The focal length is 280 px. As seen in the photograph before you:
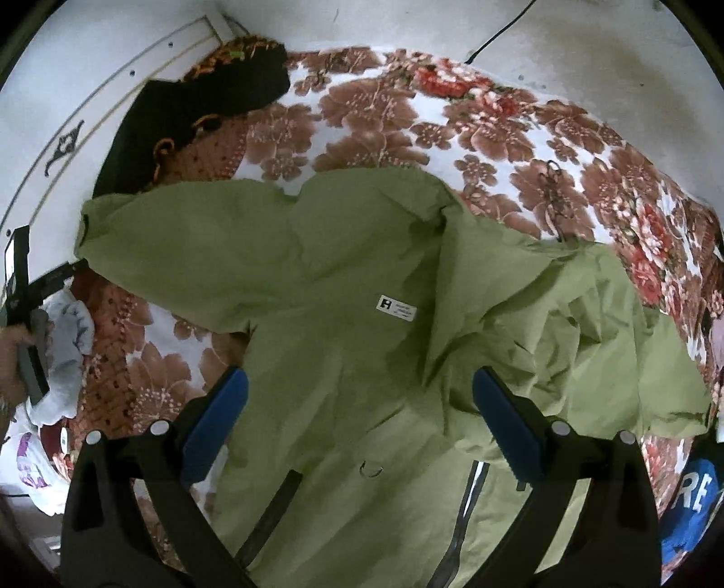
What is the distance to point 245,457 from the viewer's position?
0.272m

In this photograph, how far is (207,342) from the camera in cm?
33.8

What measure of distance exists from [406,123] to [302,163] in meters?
0.223

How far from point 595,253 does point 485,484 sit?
365mm

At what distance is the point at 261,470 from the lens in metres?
0.269

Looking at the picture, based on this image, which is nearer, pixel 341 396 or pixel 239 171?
pixel 341 396

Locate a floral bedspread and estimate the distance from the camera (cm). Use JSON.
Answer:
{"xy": [497, 130], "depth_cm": 46.7}

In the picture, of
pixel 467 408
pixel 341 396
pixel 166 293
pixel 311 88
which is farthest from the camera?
pixel 311 88

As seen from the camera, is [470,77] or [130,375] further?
[470,77]

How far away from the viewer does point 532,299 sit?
0.292 m

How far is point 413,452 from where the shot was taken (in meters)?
0.284

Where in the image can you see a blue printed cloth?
[688, 502]

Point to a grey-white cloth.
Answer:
(67, 343)

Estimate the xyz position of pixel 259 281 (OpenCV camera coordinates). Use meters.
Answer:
(-0.132, -0.015, 0.343)

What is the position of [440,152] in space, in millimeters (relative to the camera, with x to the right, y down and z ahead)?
(147, -262, 456)

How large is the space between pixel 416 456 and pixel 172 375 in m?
0.349

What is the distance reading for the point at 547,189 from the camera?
1.436 feet

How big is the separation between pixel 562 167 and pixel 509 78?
282 millimetres

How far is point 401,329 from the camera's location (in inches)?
13.15

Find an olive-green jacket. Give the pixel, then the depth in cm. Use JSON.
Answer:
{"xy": [362, 281], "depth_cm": 35.0}

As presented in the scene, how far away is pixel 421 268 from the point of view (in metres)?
0.354
